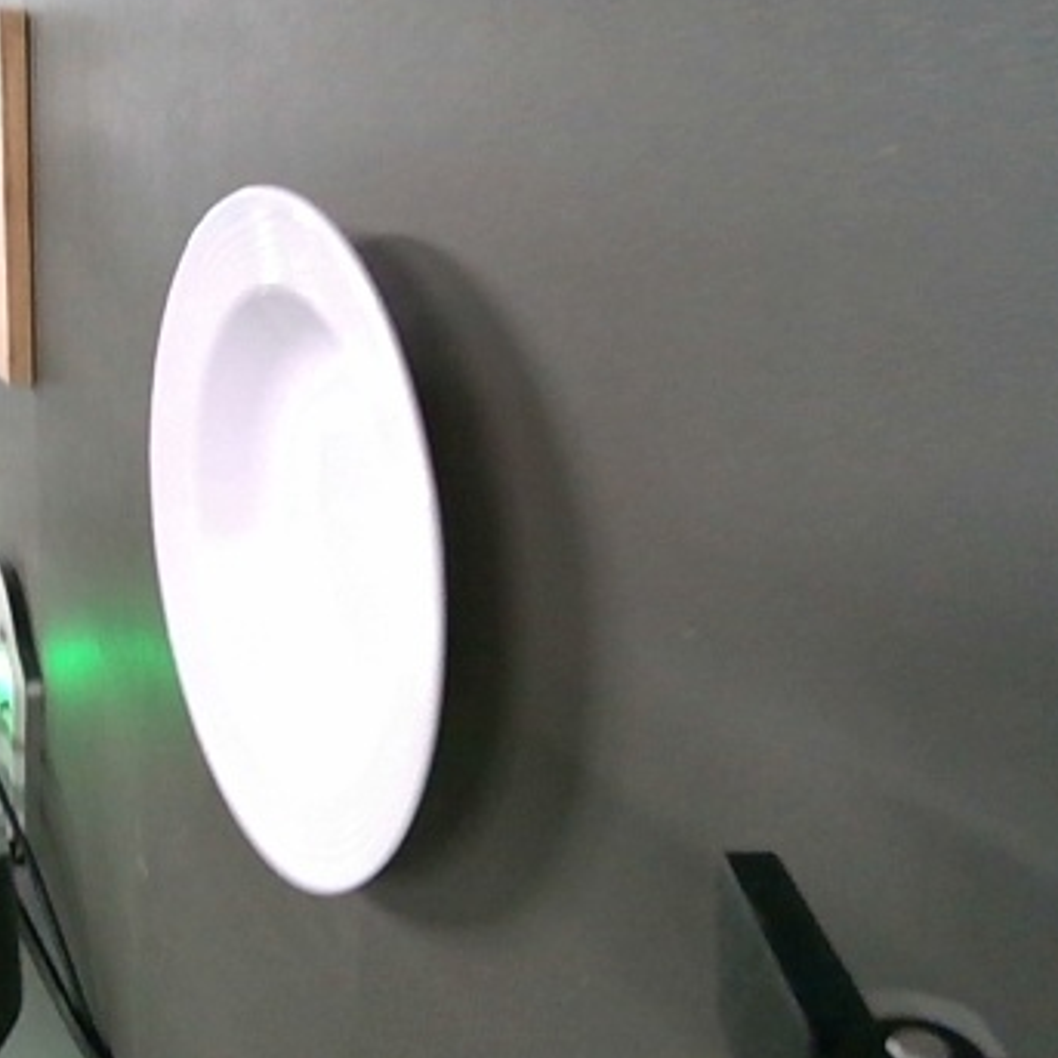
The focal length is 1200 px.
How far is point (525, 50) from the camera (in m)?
0.294
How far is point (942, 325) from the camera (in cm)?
20.0
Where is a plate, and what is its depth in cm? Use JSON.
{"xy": [297, 538], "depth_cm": 40.8}
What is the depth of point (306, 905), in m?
0.455
